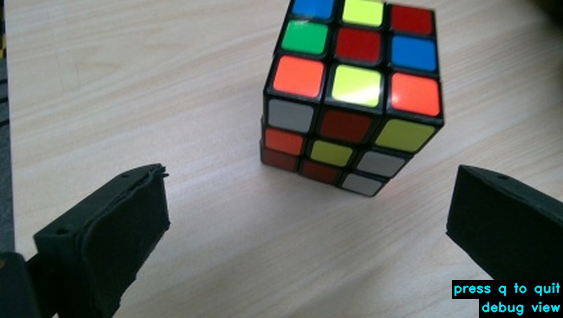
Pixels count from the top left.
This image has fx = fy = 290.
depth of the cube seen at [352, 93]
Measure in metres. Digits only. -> 0.089
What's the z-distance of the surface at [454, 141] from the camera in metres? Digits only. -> 0.149
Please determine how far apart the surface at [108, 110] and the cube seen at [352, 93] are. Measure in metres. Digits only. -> 0.133
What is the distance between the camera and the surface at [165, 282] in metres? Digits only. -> 0.117
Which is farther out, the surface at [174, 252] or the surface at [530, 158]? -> surface at [530, 158]
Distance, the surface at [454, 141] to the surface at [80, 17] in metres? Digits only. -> 0.243
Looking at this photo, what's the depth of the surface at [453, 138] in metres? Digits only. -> 0.150
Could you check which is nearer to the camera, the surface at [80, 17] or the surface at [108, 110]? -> surface at [108, 110]
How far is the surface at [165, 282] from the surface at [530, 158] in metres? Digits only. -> 0.183
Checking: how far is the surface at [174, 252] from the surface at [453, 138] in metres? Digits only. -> 0.147
